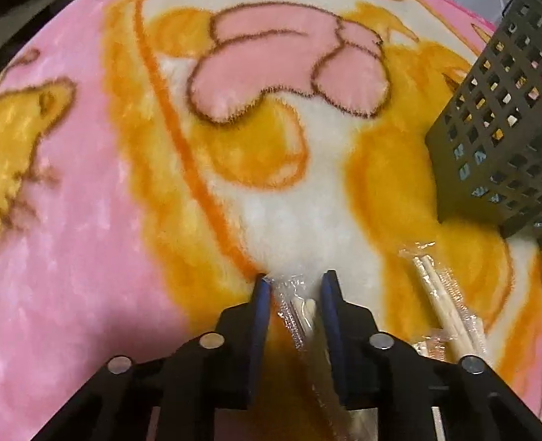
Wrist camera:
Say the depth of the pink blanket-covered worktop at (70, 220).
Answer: Around 11.6 cm
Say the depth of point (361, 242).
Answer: Around 13.5 cm
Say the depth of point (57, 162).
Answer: Around 12.5 cm
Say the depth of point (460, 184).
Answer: Around 13.5 cm
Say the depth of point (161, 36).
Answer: Around 17.6 cm
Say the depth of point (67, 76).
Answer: Around 15.0 cm
